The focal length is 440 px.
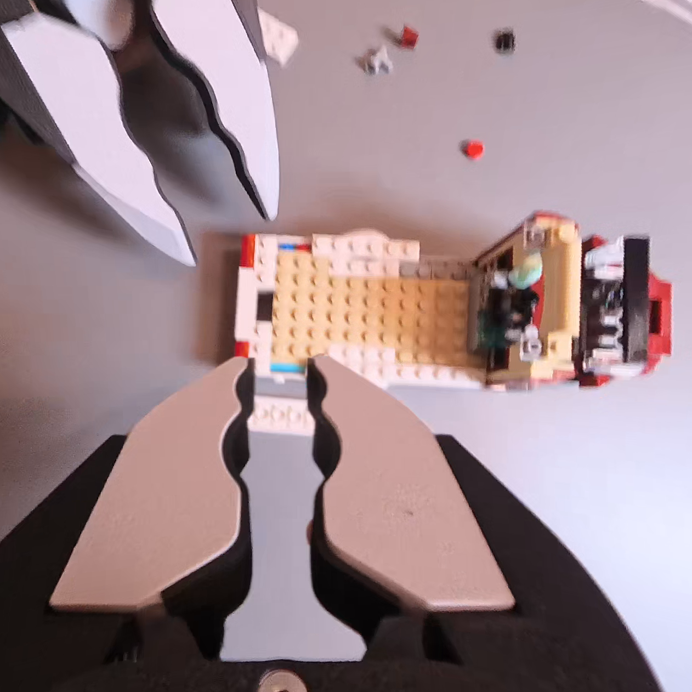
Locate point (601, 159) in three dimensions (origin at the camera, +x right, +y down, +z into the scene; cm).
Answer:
(12.6, -9.1, 25.7)

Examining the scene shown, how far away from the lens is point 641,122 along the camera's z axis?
0.864ft

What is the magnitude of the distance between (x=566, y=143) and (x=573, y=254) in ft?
0.400

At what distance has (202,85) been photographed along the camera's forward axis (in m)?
0.170

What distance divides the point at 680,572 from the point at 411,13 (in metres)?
0.310

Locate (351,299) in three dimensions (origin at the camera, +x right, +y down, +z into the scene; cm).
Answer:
(0.0, -1.9, 20.4)

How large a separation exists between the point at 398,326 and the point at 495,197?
0.091 m

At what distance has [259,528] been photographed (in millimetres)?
202

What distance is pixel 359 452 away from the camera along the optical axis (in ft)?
0.294

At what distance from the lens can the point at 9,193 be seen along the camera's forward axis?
207 millimetres

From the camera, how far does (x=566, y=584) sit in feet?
0.222

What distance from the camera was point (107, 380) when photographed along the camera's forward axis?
0.658ft

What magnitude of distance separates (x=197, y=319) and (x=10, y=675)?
7.02 inches

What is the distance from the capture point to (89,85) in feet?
0.491

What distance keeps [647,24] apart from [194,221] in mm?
255

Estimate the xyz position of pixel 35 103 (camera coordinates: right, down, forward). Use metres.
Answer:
(-0.105, -0.081, 0.144)

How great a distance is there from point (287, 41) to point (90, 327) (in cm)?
17.5

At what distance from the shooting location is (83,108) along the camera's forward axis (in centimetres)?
15.1
